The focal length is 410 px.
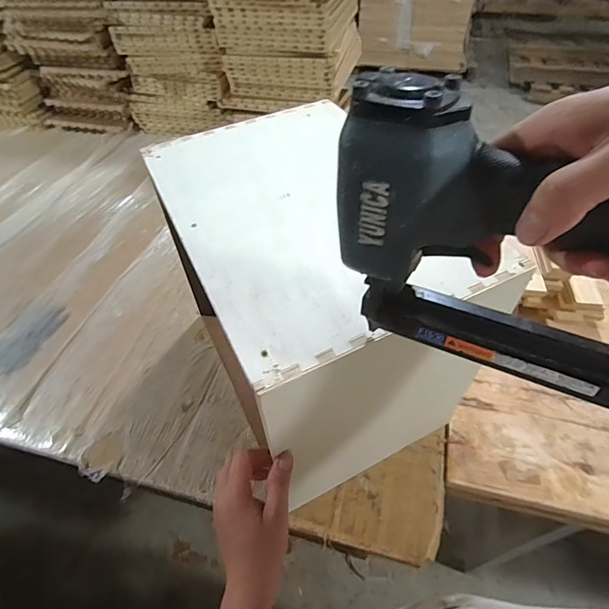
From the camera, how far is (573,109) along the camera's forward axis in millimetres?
181

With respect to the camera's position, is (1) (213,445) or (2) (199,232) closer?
(2) (199,232)

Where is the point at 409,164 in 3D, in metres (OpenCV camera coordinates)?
(0.052, -0.069, 0.201)

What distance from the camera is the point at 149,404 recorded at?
0.67 m

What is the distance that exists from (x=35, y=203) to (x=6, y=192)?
100mm

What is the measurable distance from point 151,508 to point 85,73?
131.5 cm

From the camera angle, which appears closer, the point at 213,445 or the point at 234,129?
the point at 234,129

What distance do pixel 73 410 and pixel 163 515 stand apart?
80.1cm

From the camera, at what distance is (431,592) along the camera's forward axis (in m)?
1.15

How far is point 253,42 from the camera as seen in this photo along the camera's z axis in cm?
95.5

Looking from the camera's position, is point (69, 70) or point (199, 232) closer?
point (199, 232)

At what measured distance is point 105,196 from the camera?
3.535 feet

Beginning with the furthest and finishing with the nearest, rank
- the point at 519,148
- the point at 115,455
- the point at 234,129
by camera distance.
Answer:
1. the point at 115,455
2. the point at 234,129
3. the point at 519,148

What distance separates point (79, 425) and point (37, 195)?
0.70 m

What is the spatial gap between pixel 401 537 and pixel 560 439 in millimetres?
289

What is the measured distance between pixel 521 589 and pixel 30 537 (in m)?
1.42

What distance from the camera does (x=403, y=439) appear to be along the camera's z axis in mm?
618

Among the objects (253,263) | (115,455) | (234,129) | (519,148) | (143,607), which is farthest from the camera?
(143,607)

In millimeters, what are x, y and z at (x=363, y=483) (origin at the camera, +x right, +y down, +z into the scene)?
(84, 253, 578)

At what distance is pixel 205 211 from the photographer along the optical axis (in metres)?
0.44

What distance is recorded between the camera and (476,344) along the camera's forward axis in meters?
0.27

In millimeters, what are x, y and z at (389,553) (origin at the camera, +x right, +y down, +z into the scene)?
(109, 322, 527)

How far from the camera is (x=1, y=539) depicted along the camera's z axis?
119.7cm
